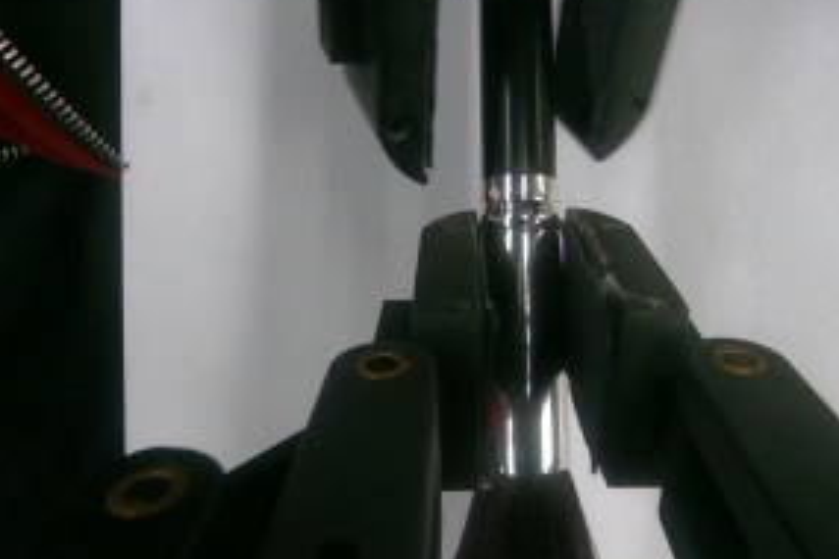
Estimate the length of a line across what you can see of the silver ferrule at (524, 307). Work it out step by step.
True span: about 4.2 cm
Edges: (524, 175), (524, 475)
Span in pixels = 475 - 175 = 300 px
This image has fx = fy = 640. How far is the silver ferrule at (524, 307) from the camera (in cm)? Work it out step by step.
Distance = focal length * true span / span in pixels = 640 * 4.2 / 300 = 9.0 cm
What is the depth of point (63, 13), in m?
0.180
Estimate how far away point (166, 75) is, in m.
0.182
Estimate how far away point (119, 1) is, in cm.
18.5
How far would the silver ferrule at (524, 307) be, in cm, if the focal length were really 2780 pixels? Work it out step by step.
Distance = focal length * true span / span in pixels = 2780 * 4.2 / 300 = 38.9 cm
